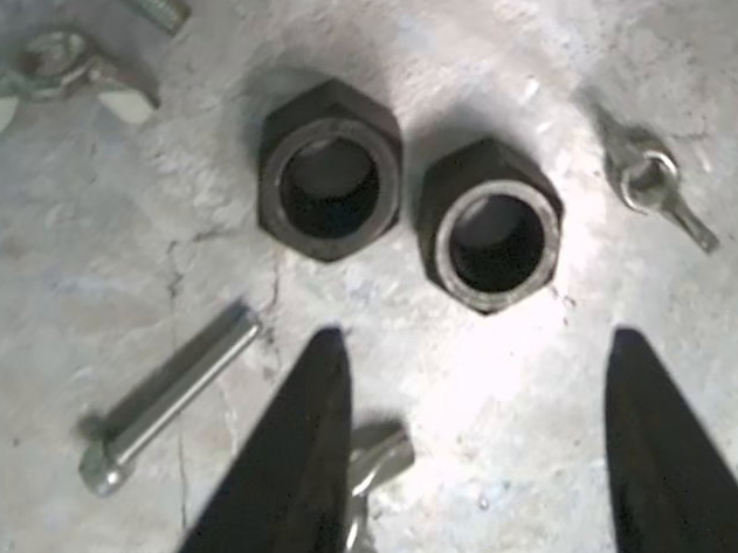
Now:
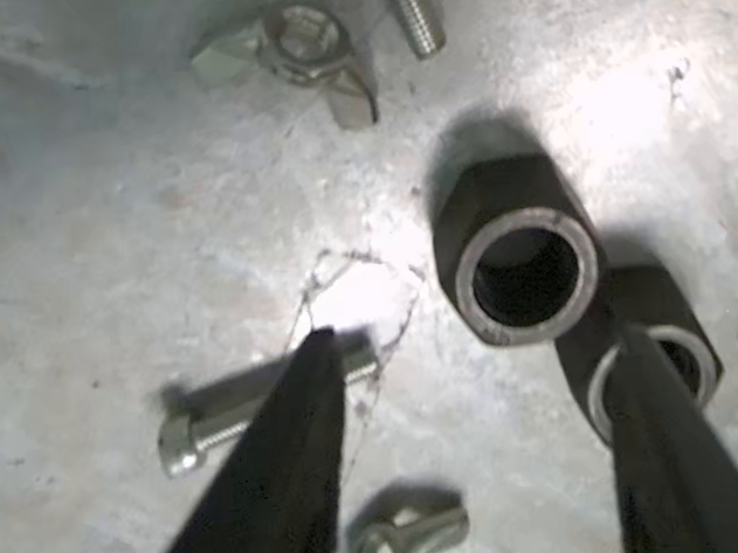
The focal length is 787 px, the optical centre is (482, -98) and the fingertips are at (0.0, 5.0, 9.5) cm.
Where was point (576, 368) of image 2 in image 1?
[430, 255]
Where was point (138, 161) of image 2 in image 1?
out of view
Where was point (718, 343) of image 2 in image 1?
[568, 187]
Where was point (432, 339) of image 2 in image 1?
[307, 286]
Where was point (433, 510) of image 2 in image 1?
[374, 442]
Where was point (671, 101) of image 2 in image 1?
out of view
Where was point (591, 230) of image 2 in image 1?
[383, 126]
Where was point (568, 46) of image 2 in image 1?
out of view
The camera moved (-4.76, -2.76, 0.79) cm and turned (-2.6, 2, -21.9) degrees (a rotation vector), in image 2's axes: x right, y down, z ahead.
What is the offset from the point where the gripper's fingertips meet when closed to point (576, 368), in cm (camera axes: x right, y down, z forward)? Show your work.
Match in image 1: (430, 255)
Lens distortion: small
Corrected for the turn = (430, 255) rotated by (2.6, -2, 21.9) degrees = (284, 167)
Shift in x = 284 - 576 = -292 px
Pixels from centre = 284 - 482 = -198 px
Depth = (focal length · move right - pixels from centre · move ahead) / shift = (787 · (-4.76) - (-198) · 0.79) / (-292) = (-3746.12 - (-156.42)) / (-292) = -3589.7 / (-292) = 12.3 cm
Right of the camera ≈ 1.5 cm
Down from the camera ≈ 6.8 cm
From the fingertips = (right, down, depth) - fingertips = (1.5, 6.8, 12.3) - (0.0, 5.0, 9.5) = (1.5, 1.8, 2.8) cm
Between the fingers? no
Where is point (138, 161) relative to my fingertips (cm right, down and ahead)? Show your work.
Match in image 1: out of view, so can't triangulate
Depth by eye ≈ 12.0 cm
Right of the camera ≈ -5.2 cm
Down from the camera ≈ 3.7 cm
From the fingertips = (right, down, depth) - fingertips = (-5.2, 3.7, 12.0) - (0.0, 5.0, 9.5) = (-5.2, -1.3, 2.5) cm
Between the fingers? no
